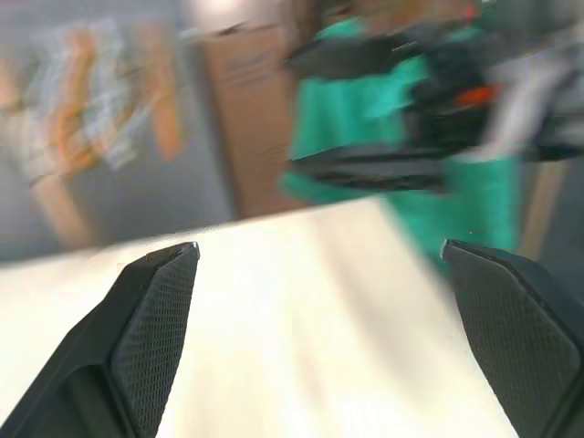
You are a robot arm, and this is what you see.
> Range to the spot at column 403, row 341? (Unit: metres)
0.282
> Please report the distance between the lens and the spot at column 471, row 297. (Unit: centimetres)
9.0
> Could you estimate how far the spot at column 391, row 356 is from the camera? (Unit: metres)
0.273
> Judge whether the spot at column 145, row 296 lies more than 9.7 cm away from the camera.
No
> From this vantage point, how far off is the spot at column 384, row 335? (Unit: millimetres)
291
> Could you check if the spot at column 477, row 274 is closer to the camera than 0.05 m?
No
